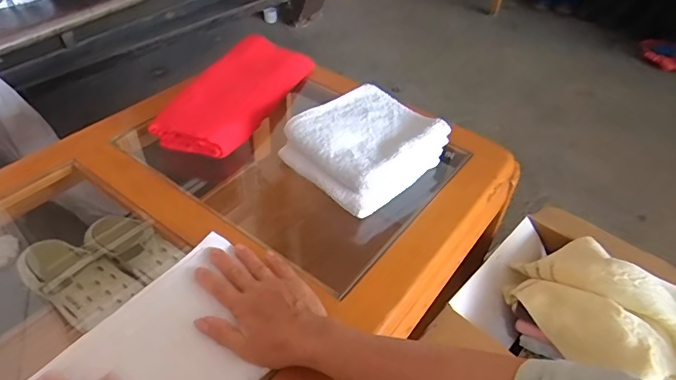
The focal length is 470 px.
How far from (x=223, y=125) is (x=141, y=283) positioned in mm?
370

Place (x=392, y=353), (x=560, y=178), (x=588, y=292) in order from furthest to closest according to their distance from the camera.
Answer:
1. (x=560, y=178)
2. (x=588, y=292)
3. (x=392, y=353)

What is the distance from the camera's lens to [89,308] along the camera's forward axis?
801 mm

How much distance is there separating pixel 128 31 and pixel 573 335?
1269mm

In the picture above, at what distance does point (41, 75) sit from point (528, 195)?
4.180 feet

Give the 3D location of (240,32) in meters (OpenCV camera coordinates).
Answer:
(-0.380, -0.612, 1.834)

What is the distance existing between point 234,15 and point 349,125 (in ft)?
3.970

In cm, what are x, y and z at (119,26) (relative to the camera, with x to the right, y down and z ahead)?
(-58.1, -43.4, 125.3)

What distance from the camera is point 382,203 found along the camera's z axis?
62.3cm

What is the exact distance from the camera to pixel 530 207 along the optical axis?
47.08 inches

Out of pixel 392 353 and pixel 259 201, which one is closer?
pixel 392 353

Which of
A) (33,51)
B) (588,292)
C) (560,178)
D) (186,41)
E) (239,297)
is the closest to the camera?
(239,297)

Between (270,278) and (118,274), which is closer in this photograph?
(270,278)

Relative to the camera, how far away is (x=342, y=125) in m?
0.669

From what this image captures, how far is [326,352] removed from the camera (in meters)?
0.428

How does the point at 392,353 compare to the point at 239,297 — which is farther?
the point at 239,297

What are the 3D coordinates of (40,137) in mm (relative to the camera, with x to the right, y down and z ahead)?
(-666, -116, 1053)

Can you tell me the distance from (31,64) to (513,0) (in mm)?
1884

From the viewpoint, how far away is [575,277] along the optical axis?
688 millimetres

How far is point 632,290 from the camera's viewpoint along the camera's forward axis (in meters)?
0.641

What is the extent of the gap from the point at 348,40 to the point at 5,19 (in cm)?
108.4

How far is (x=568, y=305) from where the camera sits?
2.131 feet

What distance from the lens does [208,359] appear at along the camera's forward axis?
18.52 inches
